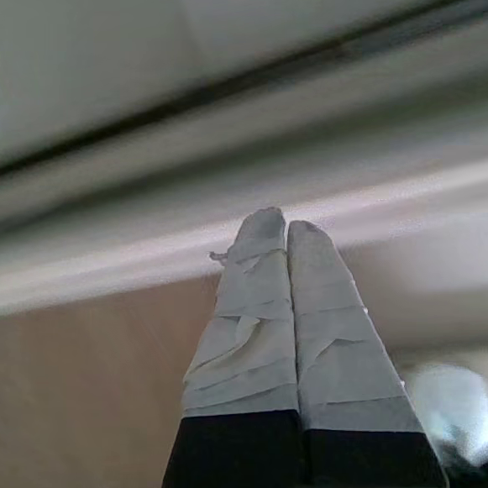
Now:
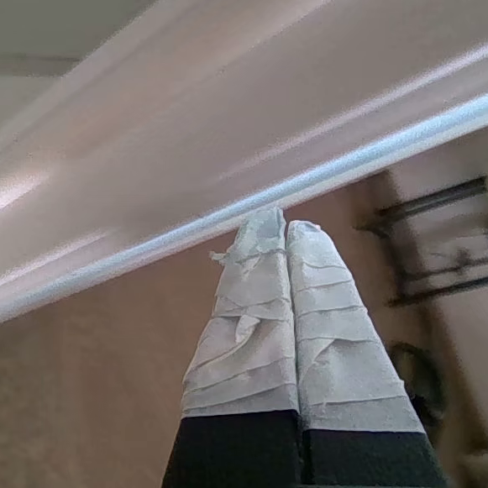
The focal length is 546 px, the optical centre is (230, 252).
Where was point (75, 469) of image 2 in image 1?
[26, 385]
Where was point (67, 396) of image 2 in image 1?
[15, 323]
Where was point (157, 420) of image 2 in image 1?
[90, 342]
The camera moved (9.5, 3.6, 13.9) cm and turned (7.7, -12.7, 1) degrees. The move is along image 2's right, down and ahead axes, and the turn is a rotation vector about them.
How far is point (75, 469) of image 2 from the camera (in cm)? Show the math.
Same point in image 1: (26, 385)
Lens distortion: small
Corrected for the turn = (26, 385) rotated by (-7.7, 12.7, -1) degrees = (153, 459)
Disparity in x = 153 - 75 = 78 px
Pixels from centre = 153 - 230 = -77 px
Depth = (focal length × move right - pixels from centre × move ahead) / disparity = (546 × 9.5 - (-77) × 13.9) / 78 = (5187 - (-1070.3)) / 78 = 6257.3 / 78 = 80.2 cm
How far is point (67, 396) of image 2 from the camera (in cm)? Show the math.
Same point in image 1: (15, 323)
Lens distortion: small
Corrected for the turn = (15, 323) rotated by (-7.7, 12.7, -1) degrees = (144, 396)
Disparity in x = 144 - 67 = 77 px
Pixels from centre = 144 - 230 = -86 px
Depth = (focal length × move right - pixels from centre × move ahead) / disparity = (546 × 9.5 - (-86) × 13.9) / 77 = (5187 - (-1195.4)) / 77 = 6382.4 / 77 = 82.9 cm
